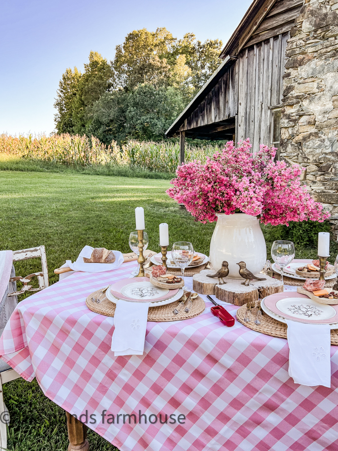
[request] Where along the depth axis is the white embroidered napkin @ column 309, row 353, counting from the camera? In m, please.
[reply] 1.00
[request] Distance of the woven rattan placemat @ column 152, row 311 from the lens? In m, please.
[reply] 1.24
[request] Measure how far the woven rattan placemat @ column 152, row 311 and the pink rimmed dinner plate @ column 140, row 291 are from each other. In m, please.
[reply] 0.13
